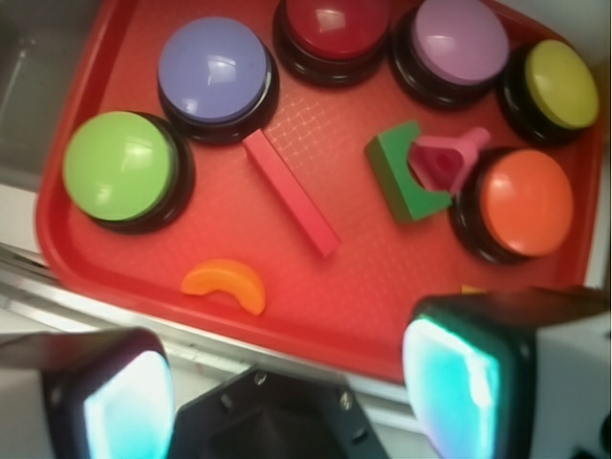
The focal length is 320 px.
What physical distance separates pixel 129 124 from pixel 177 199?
5.4 centimetres

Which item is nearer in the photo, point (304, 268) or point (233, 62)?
point (233, 62)

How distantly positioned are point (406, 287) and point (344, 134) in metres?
0.12

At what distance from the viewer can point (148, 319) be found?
0.709 ft

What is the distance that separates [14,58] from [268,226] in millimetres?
261

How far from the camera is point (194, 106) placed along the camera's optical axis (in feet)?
0.64

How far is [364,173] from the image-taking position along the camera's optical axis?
0.23m

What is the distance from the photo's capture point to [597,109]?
21.2cm

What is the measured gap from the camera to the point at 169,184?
198 mm

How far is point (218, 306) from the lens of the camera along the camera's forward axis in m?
0.22

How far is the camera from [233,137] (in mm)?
217

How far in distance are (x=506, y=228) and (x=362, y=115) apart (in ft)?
0.41

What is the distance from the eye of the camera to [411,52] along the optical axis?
0.21m

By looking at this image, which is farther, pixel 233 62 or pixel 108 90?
pixel 108 90

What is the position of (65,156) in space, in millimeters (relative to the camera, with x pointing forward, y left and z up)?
(190, 142, 49)

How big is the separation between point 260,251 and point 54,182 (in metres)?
0.15

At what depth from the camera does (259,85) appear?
0.20 metres

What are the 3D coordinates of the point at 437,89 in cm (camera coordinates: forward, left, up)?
(21.6, -10.3, 10.2)

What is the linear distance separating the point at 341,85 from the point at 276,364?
0.20 meters

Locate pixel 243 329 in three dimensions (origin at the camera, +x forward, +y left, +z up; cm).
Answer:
(21.1, 3.2, -6.4)
